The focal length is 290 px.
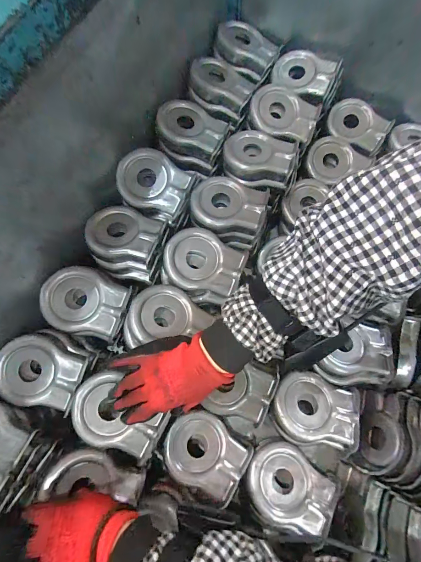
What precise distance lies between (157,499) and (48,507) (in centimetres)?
15.2

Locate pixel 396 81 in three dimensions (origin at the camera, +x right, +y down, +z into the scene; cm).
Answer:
(37.3, -39.7, 58.6)

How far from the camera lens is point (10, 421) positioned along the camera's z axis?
382 millimetres

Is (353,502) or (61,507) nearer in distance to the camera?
(61,507)

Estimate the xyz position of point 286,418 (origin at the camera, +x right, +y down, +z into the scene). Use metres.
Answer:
(0.114, 0.205, 0.439)

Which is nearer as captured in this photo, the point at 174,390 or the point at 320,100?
the point at 174,390

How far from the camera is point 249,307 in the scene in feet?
0.97

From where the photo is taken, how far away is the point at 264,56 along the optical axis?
22.23 inches

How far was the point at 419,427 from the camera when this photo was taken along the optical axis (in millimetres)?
414

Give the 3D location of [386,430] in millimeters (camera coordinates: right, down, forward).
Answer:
(266, 225, 441)

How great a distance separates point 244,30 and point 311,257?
566mm

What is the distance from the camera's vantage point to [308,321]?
26.8 centimetres

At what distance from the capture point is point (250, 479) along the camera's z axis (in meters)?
0.42

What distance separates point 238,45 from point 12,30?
18.08 inches

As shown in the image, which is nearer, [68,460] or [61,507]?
[61,507]

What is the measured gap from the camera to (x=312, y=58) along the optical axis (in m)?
0.56

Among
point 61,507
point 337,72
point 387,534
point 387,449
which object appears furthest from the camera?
point 337,72

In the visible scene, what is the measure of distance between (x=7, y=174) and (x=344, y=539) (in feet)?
2.07

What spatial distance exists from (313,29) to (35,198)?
0.66 m

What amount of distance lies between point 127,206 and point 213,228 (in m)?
0.15

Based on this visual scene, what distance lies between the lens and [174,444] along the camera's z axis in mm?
433

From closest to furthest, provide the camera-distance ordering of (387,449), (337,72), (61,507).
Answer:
(61,507) < (387,449) < (337,72)

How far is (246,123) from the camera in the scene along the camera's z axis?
1.756 ft
